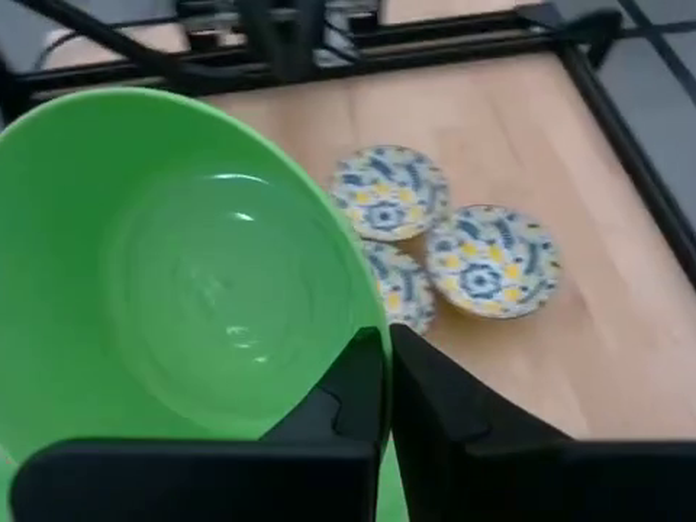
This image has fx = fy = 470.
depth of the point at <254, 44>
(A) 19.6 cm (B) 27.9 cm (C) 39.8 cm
C

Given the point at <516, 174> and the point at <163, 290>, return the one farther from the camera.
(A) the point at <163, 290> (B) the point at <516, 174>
B

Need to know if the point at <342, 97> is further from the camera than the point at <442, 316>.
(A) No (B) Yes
B

